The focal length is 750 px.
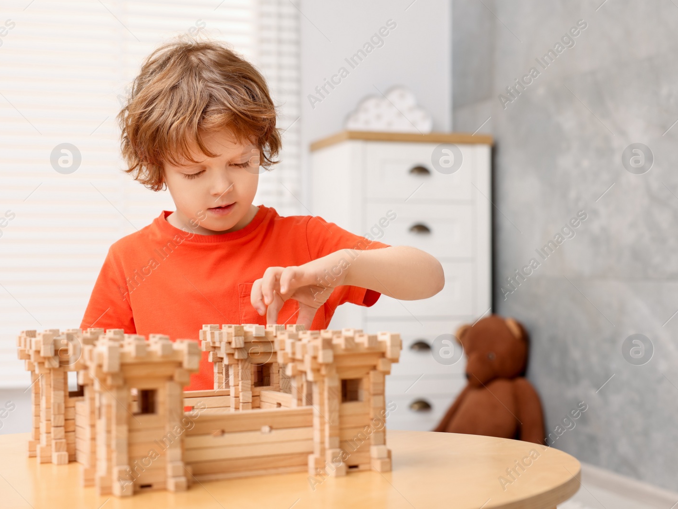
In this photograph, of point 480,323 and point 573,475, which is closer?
point 573,475

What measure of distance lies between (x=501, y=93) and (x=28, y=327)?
2.15m

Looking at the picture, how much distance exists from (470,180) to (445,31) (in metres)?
0.88

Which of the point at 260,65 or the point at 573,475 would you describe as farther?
the point at 260,65

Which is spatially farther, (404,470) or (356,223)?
(356,223)

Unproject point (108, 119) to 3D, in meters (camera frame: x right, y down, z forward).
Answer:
(-0.94, -0.55, 3.07)

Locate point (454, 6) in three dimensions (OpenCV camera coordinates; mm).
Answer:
(543, -1164, 3509)

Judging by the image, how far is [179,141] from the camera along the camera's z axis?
1167 millimetres

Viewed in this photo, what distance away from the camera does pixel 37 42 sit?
301 centimetres

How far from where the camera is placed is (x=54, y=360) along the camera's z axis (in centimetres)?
85

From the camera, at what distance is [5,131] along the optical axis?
2.97 metres

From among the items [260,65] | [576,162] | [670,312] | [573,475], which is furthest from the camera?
[260,65]

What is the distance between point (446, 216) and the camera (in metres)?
3.04

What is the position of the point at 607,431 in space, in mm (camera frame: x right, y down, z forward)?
(916, 601, 2531)

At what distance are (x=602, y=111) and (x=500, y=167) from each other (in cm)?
63

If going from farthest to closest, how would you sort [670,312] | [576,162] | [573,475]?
[576,162], [670,312], [573,475]

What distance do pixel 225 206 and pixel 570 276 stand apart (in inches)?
70.7

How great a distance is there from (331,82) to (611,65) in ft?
4.09

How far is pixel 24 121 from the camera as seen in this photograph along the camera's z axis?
2989 mm

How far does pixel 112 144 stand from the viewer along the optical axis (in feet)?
10.1

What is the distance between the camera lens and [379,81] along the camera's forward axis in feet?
11.2

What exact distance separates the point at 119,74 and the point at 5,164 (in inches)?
22.7

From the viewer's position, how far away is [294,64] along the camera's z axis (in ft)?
10.7
